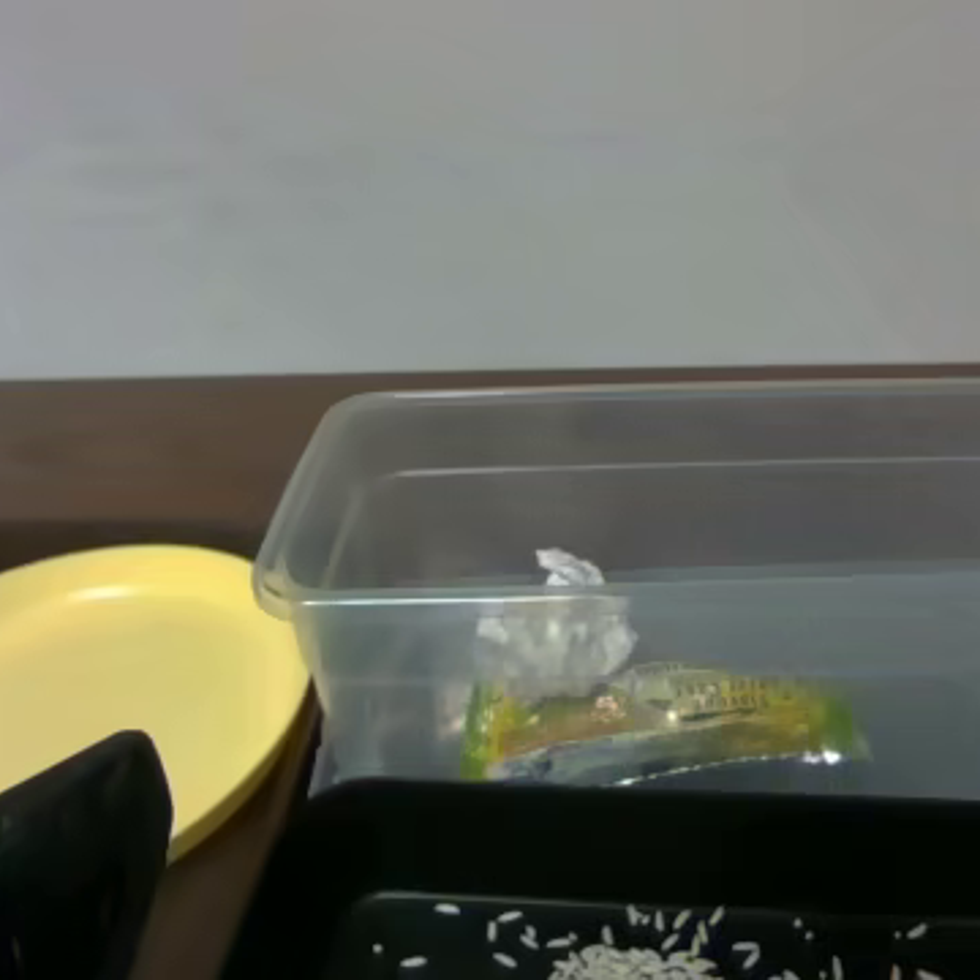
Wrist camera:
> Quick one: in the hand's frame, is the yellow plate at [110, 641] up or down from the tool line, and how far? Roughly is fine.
Down: 14 cm.
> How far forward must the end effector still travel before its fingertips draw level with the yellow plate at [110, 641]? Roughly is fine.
Around 24 cm.
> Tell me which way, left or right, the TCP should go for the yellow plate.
Left.
